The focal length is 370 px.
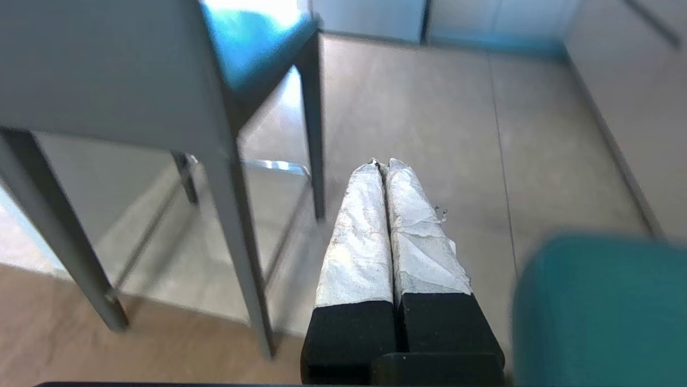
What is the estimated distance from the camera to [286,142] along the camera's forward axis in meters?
1.39

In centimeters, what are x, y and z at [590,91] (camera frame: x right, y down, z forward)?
(102.1, -42.1, 151.5)

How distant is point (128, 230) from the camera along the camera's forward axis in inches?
41.27

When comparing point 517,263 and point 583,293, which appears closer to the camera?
point 583,293

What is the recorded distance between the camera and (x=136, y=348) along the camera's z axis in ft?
2.66

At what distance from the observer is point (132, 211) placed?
1.10 m

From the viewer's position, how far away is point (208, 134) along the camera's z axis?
0.42 metres

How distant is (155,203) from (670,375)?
1.19 metres

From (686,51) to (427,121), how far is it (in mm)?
793

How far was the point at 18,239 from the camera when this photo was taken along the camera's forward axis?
3.326 feet

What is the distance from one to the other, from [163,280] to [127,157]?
388mm

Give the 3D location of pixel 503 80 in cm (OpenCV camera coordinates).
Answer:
(76.9, -54.2, 177.7)

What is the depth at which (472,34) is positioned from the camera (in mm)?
2035

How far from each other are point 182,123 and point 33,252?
0.89 meters

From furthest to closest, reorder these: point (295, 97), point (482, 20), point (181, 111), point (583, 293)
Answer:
point (482, 20) → point (295, 97) → point (181, 111) → point (583, 293)

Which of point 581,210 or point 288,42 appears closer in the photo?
point 288,42

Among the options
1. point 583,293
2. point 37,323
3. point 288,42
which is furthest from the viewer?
point 37,323

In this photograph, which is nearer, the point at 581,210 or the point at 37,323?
the point at 37,323

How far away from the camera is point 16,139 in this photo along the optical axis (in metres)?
0.52

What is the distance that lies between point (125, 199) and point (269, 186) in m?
0.42

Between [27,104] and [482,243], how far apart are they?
3.341 ft

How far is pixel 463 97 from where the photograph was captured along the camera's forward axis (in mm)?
1654

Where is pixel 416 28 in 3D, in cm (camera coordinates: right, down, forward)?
(39.4, -88.4, 199.5)
